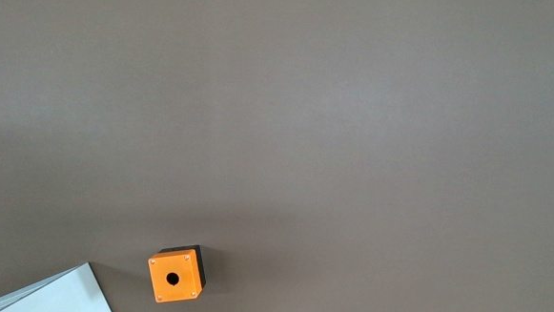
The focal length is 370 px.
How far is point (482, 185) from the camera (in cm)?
65.3
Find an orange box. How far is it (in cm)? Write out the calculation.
Location: (175, 268)
Opposite edges: (173, 248), (181, 300)
Span in pixels = sqrt((181 - 173)^2 + (300 - 248)^2) = 53 px
Real span: about 8.9 cm
Depth = focal length * real span / span in pixels = 370 * 8.9 / 53 = 62.1 cm
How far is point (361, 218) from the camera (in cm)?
66.5
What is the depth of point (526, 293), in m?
0.680
